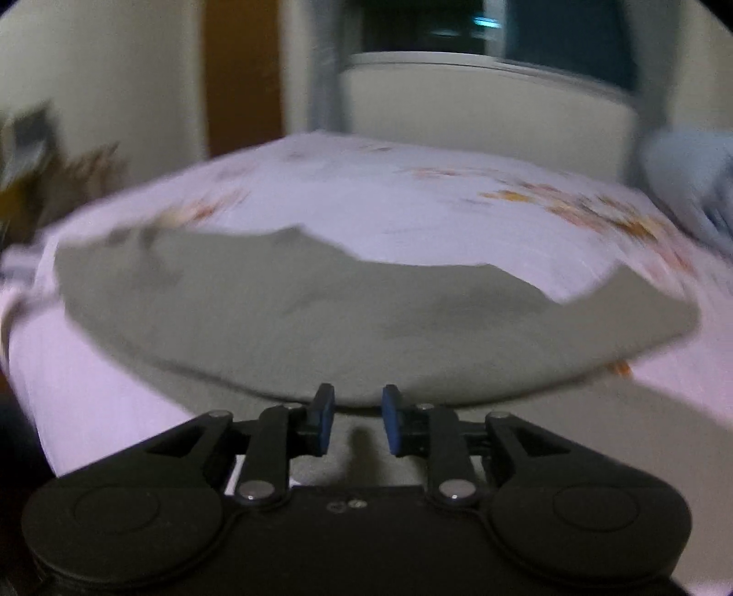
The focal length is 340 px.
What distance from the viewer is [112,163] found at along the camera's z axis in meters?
1.683

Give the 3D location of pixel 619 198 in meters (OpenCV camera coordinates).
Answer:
(0.797, -0.355, 0.774)

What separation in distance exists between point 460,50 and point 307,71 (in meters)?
0.897

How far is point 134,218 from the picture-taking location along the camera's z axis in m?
0.600

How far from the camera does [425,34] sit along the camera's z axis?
1360 mm

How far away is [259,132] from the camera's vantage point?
199.9cm

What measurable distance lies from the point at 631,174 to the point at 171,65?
3066mm

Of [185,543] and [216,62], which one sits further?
[216,62]

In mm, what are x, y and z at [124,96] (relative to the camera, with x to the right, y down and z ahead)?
(-1607, -1492, 1553)

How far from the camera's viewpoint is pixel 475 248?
0.431m

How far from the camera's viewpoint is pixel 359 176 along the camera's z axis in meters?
0.745

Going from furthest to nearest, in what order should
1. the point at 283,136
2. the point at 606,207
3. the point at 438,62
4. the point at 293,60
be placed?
the point at 283,136 → the point at 293,60 → the point at 438,62 → the point at 606,207

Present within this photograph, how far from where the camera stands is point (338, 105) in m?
1.656

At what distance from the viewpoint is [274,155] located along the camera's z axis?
1.027 m

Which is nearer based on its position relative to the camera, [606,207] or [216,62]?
[606,207]

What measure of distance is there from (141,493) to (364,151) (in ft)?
3.751

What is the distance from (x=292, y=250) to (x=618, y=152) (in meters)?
1.767
